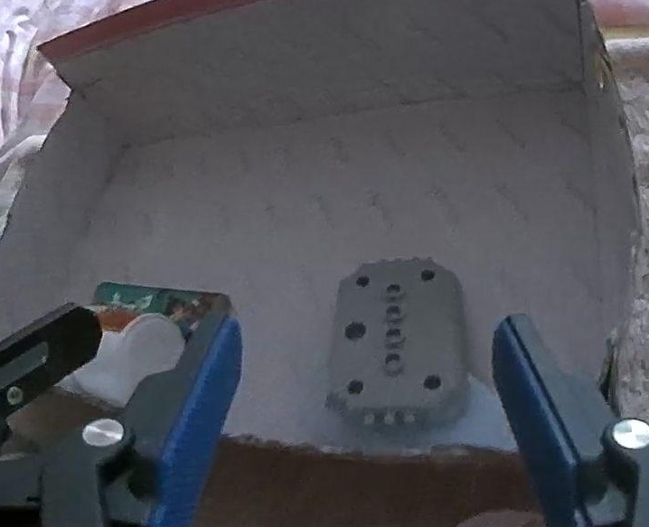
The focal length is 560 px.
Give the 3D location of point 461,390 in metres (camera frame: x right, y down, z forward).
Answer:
(0.040, 0.039, 0.160)

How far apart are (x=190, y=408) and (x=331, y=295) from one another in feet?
0.43

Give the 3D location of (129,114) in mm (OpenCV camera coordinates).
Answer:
(-116, -85, 305)

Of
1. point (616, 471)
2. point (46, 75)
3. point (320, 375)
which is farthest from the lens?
point (46, 75)

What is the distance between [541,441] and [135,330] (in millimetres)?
158

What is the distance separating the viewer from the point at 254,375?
0.21m

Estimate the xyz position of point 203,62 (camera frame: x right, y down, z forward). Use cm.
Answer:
(-6.0, -9.6, 25.4)

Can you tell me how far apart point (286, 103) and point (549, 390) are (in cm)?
21.7

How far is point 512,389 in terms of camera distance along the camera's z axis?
103 millimetres

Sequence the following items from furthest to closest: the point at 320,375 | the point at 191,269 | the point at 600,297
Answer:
the point at 191,269, the point at 320,375, the point at 600,297

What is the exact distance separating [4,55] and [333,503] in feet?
2.08

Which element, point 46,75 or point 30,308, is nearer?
point 30,308

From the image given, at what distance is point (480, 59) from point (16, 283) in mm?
254

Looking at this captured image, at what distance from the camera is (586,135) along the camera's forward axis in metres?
0.20

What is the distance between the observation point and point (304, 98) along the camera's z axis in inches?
10.37

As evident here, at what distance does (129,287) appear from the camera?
0.26 meters

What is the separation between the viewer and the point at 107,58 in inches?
10.38

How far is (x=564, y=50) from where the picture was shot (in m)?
0.20

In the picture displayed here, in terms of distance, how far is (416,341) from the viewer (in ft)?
0.57

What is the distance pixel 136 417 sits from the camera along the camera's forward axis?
87 mm

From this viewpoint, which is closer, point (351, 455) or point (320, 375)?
point (351, 455)

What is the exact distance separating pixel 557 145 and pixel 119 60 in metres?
0.22

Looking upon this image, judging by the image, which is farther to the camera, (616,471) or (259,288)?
(259,288)
